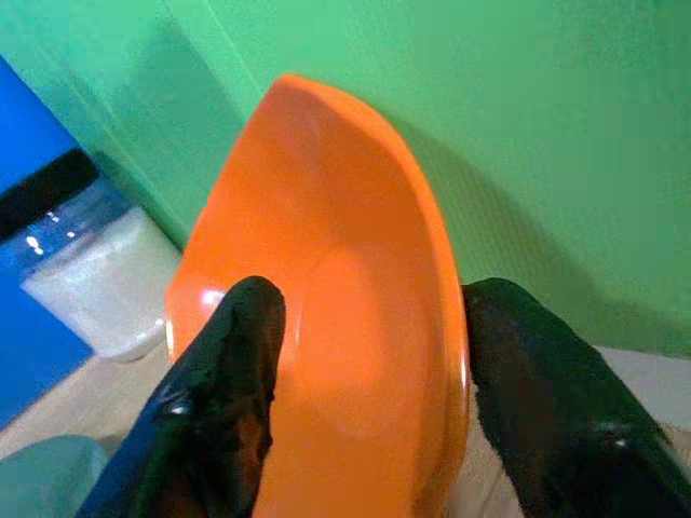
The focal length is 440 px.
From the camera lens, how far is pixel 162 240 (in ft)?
1.219

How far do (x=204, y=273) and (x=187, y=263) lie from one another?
0.012 meters

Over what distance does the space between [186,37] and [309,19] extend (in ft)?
0.233

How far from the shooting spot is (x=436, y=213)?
0.364ft

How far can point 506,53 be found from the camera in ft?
0.331

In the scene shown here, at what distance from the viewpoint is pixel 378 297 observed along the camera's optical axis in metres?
0.181

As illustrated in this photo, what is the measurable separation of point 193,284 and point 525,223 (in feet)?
0.662

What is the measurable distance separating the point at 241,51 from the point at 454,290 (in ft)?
0.406

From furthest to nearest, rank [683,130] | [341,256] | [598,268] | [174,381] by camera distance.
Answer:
[341,256] → [598,268] → [683,130] → [174,381]

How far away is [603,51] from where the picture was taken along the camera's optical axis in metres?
0.088

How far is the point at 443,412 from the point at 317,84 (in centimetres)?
11.4

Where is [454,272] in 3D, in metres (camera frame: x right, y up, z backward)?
(0.022, -0.004, -0.091)

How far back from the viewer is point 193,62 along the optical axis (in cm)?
18.1

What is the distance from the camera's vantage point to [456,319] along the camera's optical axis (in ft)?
0.275

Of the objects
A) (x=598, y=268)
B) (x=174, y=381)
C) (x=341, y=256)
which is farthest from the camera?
(x=341, y=256)

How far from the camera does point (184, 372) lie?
0.218 ft

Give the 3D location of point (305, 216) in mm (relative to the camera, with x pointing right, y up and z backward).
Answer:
(-20, 19, -215)

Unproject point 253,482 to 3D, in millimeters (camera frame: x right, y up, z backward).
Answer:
(-15, -37, -70)

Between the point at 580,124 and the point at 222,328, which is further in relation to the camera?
the point at 580,124

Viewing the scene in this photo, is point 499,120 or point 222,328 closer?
point 222,328

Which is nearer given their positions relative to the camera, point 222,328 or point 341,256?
point 222,328

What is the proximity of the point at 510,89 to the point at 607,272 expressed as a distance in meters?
0.061

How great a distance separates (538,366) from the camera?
6.8 centimetres
